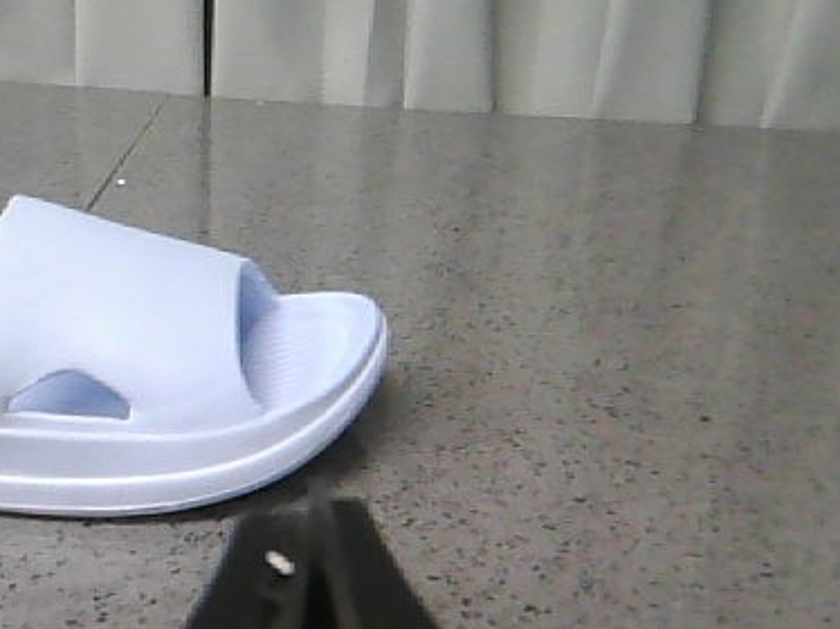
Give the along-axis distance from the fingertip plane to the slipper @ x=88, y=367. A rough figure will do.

0.16 metres

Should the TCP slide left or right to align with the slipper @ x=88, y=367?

Left

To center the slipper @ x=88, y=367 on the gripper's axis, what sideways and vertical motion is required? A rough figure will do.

Left 0.05 metres, then down 0.05 metres

